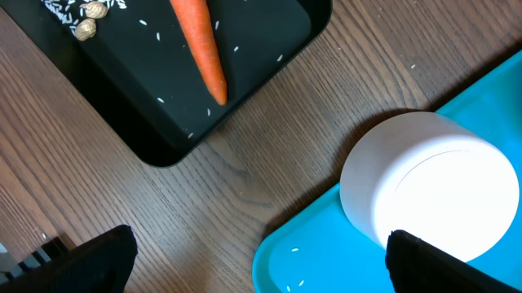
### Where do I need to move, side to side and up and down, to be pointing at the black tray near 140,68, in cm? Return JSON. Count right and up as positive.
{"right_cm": -10.8, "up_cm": 3.2}

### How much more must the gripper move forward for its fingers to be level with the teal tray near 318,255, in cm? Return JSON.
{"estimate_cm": 10.5}

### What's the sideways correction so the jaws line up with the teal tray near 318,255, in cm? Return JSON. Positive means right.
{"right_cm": 5.3}

